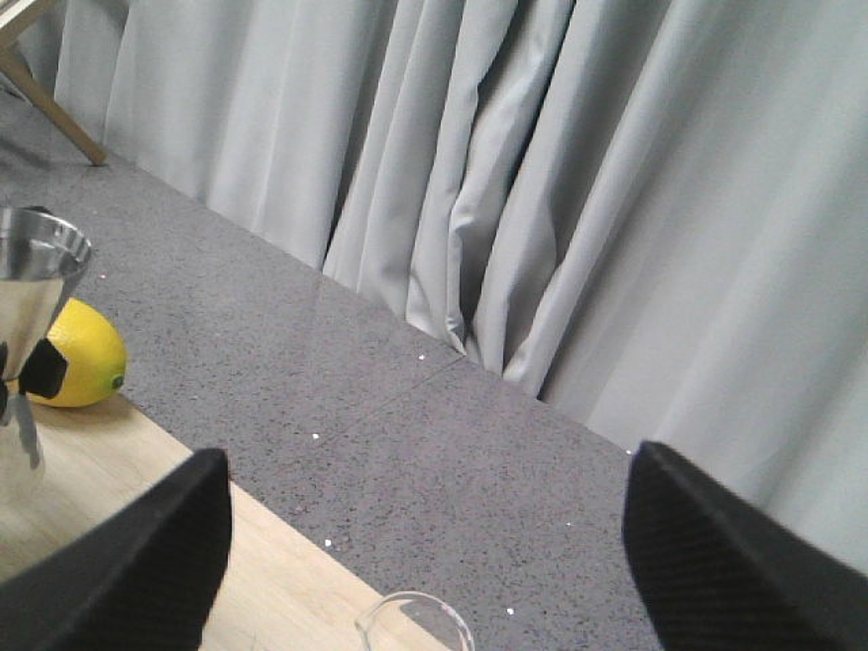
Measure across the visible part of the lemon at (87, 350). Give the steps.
True span ≈ 5.7 cm
Endpoints: (72, 405), (98, 313)
Span in pixels = √((98 - 72)² + (405 - 313)²) = 96 px
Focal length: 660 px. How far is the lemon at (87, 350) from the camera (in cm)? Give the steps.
Depth = focal length · true span / span in pixels = 660 · 5.7 / 96 = 39.2 cm
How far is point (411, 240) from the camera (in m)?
0.716
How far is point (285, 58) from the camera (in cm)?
72.7
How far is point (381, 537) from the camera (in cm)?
43.5
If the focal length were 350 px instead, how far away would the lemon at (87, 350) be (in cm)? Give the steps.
Depth = focal length · true span / span in pixels = 350 · 5.7 / 96 = 20.8 cm
